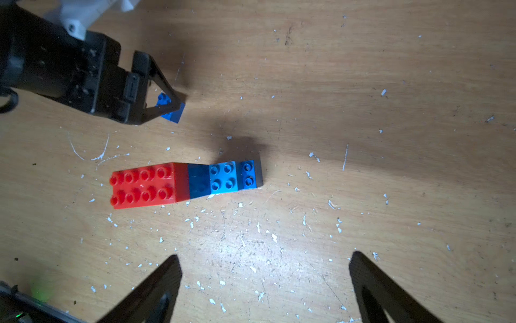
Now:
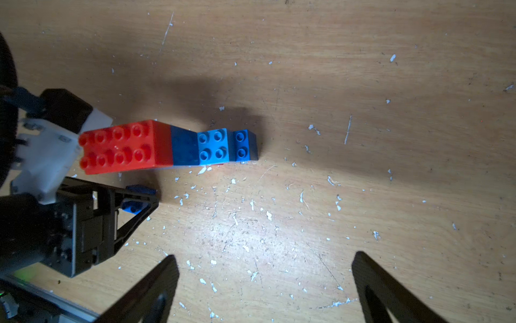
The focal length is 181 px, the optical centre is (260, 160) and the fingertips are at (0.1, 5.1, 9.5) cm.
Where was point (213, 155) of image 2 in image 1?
[223, 185]
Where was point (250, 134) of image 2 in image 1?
[256, 164]
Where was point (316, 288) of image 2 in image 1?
[321, 308]
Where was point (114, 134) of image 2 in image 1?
[141, 175]
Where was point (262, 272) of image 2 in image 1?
[269, 292]
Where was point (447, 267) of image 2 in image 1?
[444, 287]
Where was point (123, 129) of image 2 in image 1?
[149, 171]
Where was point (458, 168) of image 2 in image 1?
[449, 192]
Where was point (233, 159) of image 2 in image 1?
[241, 188]
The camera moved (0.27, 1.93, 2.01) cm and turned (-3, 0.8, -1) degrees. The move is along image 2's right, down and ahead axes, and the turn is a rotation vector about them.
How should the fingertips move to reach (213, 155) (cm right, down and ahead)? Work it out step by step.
Match in image 1: (223, 185)
Lens distortion: small, but non-square pixels can throw off triangulation
Estimated depth ≈ 18.0 cm
Right of the camera = (x − centre x) × depth / focal length = (213 − 260) × 18.0 / 181 = -4.7 cm
Down from the camera = (y − centre y) × depth / focal length = (155 − 160) × 18.0 / 181 = -0.5 cm
From the fingertips = (right, down, depth) − fingertips = (-4.7, -0.5, 18.0) − (0.1, 5.1, 9.5) = (-4.8, -5.6, 8.5) cm
Would the fingertips close on that exact spot? no
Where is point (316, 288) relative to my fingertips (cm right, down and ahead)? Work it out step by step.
Match in image 1: (321, 308)
Lens distortion: small
Without the rotation = (321, 308) rotated by (3, -0.8, 1) degrees = (313, 293)
Shift in y = 293 − 288 = 5 px, too small to triangulate
Estimated depth ≈ 21.2 cm
Right of the camera ≈ 6.6 cm
Down from the camera ≈ 14.0 cm
From the fingertips = (right, down, depth) − fingertips = (6.6, 14.0, 21.2) − (0.1, 5.1, 9.5) = (6.5, 8.9, 11.7) cm
Would the fingertips close on that exact spot? no
